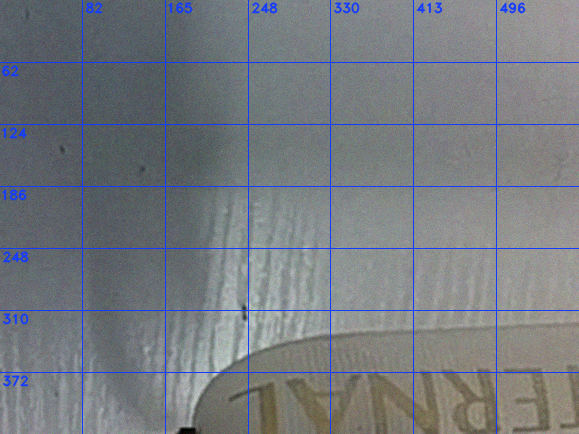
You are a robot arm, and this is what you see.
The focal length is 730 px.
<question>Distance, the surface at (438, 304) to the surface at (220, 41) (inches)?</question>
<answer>approx. 3.2 in</answer>
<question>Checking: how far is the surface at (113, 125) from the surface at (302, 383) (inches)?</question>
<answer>approx. 3.2 in</answer>
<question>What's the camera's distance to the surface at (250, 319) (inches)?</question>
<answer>approx. 6.6 in</answer>
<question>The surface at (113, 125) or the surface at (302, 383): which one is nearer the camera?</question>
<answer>the surface at (302, 383)</answer>
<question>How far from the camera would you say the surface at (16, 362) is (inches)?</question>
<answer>approx. 6.1 in</answer>
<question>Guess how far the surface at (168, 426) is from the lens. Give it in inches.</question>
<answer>approx. 6.6 in</answer>
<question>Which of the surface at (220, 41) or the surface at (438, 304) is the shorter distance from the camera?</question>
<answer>the surface at (220, 41)</answer>
